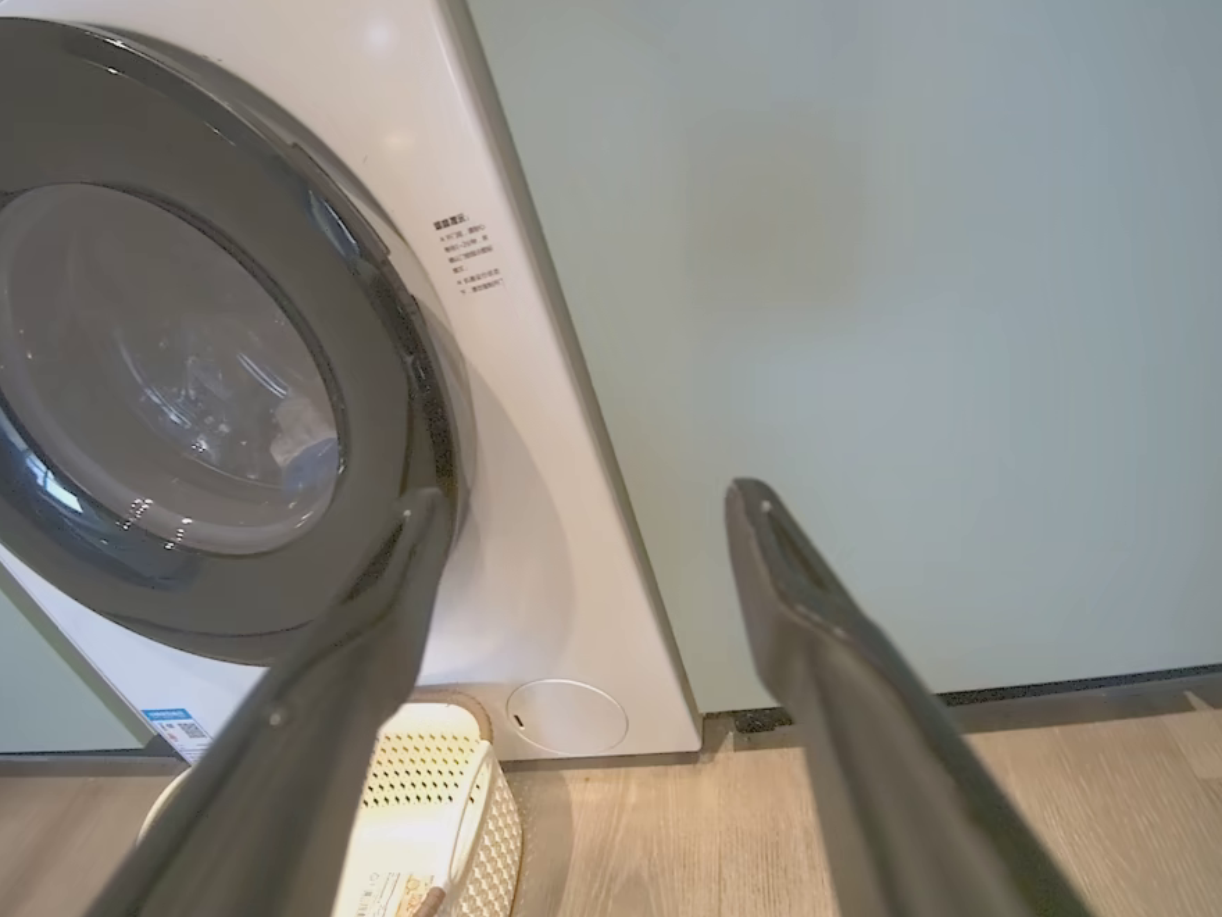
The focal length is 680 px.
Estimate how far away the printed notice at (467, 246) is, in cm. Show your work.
True size ≈ 4.6 cm
Edge pixels: (457, 215), (483, 292)
Apparent size = √((483 − 457)² + (292 − 215)²) = 81 px
Depth = focal length × true size ÷ apparent size = 680 × 4.6 ÷ 81 = 38.6 cm
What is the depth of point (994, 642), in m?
0.49
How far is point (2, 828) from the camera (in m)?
0.84
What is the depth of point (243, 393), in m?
0.48
